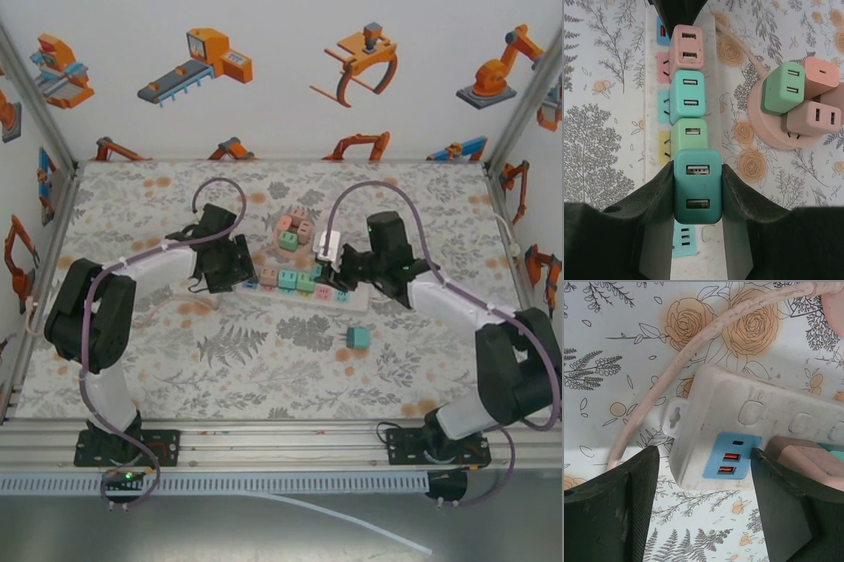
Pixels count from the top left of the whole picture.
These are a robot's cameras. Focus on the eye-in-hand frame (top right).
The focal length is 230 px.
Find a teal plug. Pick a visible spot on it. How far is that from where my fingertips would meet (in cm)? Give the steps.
Where the fingertips would meet: at (698, 168), depth ≈ 14.9 cm
Teal plug: at (697, 201), depth ≈ 12.1 cm
Ahead = object depth - fingertip depth = 12.1 - 14.9 = -2.8 cm
Right of the fingertips ≈ 0.0 cm
Down from the fingertips ≈ 1.4 cm
Total distance = √(ahead² + right² + down²) = √((-2.8)² + 0.0² + 1.4²) = 3.1 cm
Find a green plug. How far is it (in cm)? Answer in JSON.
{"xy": [689, 136], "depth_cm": 18.3}
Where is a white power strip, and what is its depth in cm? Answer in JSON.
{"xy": [654, 116], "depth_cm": 22.5}
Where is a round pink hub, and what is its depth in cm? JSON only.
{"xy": [770, 137], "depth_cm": 26.5}
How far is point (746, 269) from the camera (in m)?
0.07
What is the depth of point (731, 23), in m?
0.30
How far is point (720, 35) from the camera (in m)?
0.29
